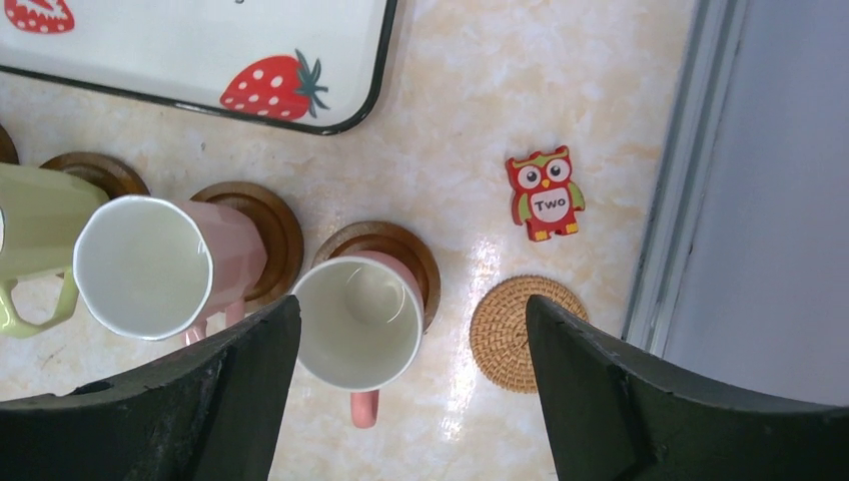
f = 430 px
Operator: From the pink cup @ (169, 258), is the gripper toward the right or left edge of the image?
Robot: Right.
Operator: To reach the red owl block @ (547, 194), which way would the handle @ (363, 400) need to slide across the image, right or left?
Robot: Right.
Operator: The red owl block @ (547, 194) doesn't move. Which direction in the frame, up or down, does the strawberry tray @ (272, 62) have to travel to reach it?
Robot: Down.
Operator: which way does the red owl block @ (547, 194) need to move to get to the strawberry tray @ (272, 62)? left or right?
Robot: Left.
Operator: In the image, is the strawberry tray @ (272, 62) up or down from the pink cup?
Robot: Up.
